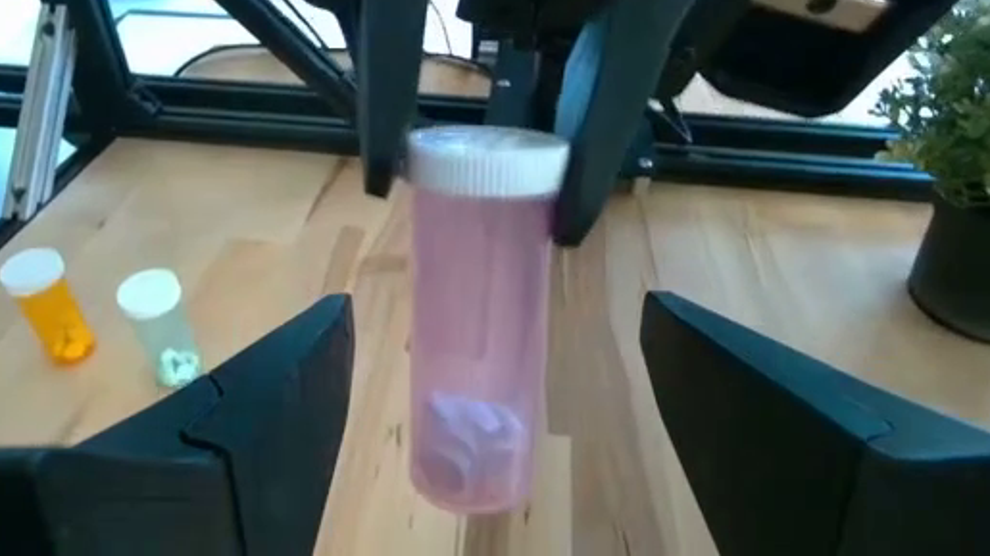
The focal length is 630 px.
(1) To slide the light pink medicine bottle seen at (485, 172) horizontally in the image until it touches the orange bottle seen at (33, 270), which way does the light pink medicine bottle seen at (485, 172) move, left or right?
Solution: left
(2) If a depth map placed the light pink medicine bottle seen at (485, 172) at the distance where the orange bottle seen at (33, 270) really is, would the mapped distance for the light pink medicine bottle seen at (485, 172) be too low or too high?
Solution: too high
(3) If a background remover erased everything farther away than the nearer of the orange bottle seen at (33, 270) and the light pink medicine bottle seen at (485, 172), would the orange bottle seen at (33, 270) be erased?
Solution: yes
